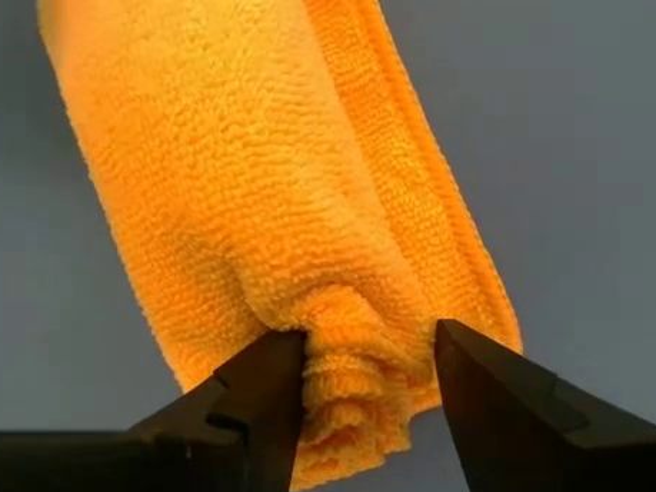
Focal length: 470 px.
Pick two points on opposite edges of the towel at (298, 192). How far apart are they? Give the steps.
True span ≈ 8.0 cm
Edge pixels: (125, 270), (431, 134)
Apparent span = √((431 - 125)² + (270 - 134)²) = 335 px
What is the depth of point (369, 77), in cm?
11.6
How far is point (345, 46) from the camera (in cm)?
11.5
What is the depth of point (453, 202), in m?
0.12
